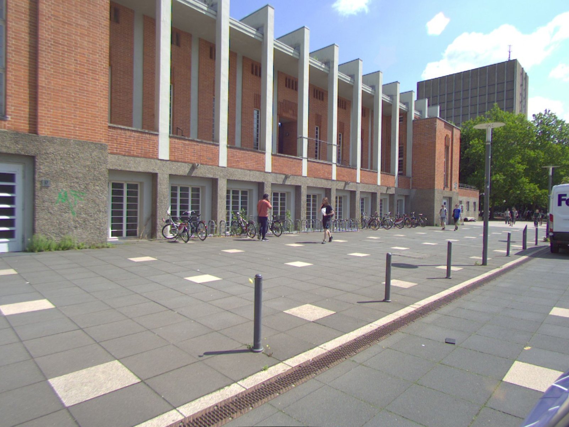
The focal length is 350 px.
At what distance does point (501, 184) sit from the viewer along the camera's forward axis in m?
53.5

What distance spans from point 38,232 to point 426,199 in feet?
92.8

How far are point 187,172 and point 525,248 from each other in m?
14.1

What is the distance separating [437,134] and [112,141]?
26.0m

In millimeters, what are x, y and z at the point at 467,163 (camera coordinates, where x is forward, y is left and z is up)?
(61635, -31723, 8322)

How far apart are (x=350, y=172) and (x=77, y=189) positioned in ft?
57.7

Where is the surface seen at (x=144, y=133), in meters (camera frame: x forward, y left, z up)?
(13.67, 5.45, 2.98)

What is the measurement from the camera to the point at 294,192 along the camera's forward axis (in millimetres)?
20763

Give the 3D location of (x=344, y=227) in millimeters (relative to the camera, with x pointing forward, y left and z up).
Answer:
(22512, -3795, -882)

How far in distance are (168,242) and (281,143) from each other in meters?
14.8

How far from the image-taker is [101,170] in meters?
10.6

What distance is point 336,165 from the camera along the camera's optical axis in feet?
75.0

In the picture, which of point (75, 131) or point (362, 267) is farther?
point (75, 131)

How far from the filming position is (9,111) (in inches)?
357

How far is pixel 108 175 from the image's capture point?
43.3 feet

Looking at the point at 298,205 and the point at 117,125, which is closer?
the point at 117,125

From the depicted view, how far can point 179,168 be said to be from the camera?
48.4 ft

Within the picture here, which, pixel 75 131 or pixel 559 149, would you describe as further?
pixel 559 149

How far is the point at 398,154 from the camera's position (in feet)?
95.9

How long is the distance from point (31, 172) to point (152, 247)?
12.5 ft

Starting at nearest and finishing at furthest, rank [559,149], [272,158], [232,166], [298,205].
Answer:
[232,166]
[272,158]
[298,205]
[559,149]

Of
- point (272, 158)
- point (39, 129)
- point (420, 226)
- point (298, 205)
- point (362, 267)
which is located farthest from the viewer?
point (420, 226)

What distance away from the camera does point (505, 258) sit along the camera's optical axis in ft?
37.6
